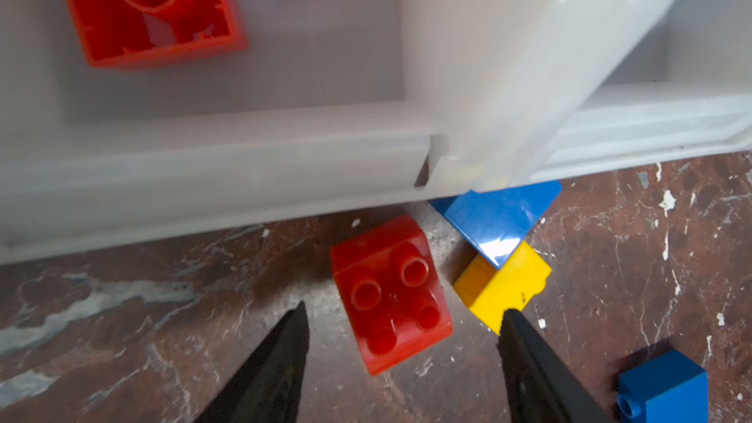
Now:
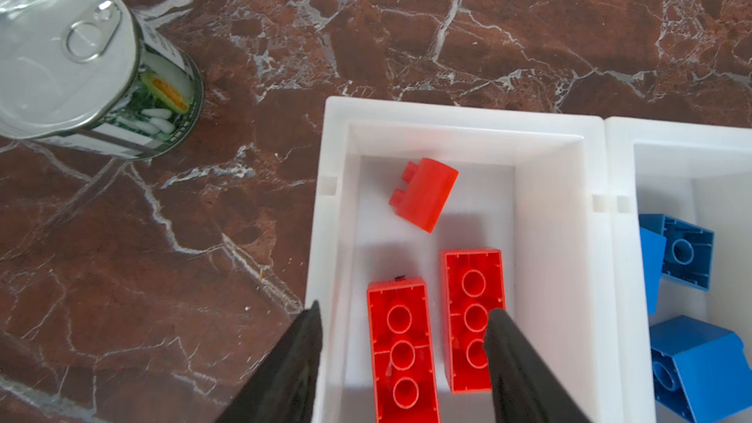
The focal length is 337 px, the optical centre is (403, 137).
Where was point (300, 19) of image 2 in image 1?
out of view
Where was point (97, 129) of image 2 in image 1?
out of view
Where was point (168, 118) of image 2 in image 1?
out of view
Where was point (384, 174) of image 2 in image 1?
out of view
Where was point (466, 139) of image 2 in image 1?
out of view
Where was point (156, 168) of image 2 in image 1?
out of view
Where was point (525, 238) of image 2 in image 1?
out of view
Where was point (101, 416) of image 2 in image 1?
out of view
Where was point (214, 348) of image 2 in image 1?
out of view
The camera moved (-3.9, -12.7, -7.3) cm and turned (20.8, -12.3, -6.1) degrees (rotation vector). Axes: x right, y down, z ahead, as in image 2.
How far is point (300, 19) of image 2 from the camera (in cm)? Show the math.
Same point in image 1: out of view, so can't triangulate
Depth ≈ 23.3 cm
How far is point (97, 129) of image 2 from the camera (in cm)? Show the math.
Same point in image 1: out of view, so can't triangulate
Depth ≈ 15.8 cm
